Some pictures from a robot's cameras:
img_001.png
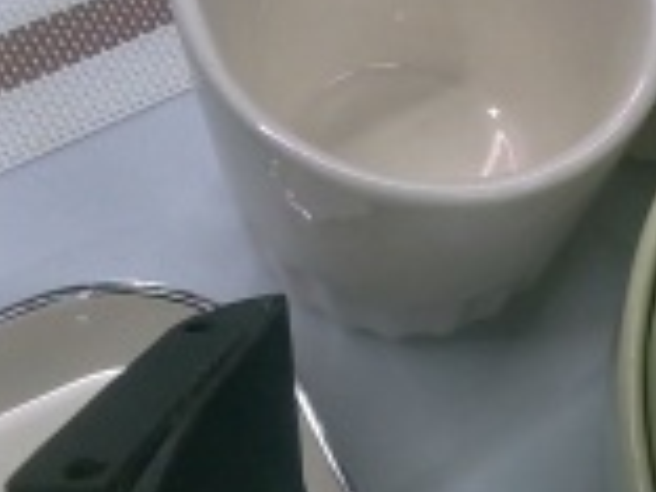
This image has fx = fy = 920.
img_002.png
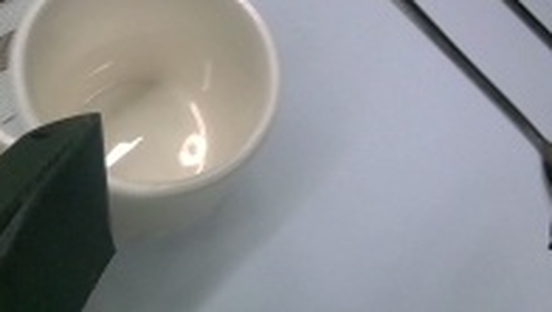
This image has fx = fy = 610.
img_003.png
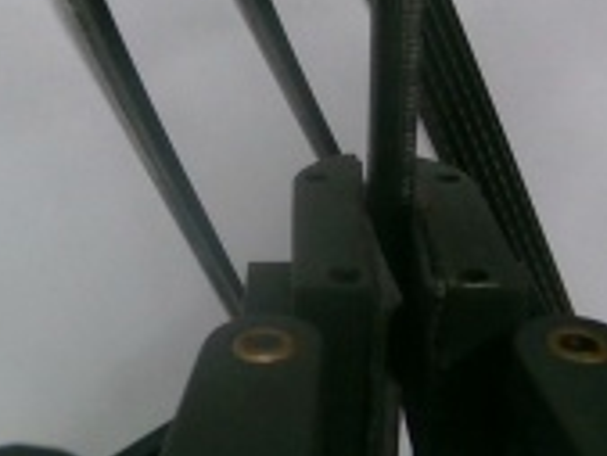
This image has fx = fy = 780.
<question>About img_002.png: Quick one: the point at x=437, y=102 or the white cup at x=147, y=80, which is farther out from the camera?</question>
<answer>The point at x=437, y=102.</answer>
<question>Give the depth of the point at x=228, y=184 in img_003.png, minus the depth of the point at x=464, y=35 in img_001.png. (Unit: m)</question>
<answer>0.03 m.</answer>
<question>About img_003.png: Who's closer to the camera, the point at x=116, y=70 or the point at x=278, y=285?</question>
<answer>The point at x=278, y=285.</answer>
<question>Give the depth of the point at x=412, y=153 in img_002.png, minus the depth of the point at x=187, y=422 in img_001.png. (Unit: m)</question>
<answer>0.16 m.</answer>
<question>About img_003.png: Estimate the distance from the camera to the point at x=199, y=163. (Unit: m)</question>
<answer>0.19 m.</answer>
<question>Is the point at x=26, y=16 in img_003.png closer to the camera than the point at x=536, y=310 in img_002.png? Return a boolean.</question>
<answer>True</answer>
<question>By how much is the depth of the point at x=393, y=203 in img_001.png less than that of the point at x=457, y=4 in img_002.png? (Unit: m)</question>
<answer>0.15 m.</answer>
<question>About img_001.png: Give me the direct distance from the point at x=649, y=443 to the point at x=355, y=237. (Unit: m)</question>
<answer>0.05 m.</answer>
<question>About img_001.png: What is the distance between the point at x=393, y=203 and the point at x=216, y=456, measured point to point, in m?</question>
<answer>0.04 m.</answer>
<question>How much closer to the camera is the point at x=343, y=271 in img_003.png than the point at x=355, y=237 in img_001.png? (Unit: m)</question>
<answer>0.04 m.</answer>
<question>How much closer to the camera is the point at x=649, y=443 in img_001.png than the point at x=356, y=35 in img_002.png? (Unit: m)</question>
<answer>0.14 m.</answer>
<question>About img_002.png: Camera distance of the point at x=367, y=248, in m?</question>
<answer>0.21 m.</answer>
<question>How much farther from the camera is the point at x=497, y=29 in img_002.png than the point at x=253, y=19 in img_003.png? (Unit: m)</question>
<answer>0.06 m.</answer>
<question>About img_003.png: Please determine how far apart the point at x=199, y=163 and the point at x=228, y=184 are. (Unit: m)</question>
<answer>0.01 m.</answer>
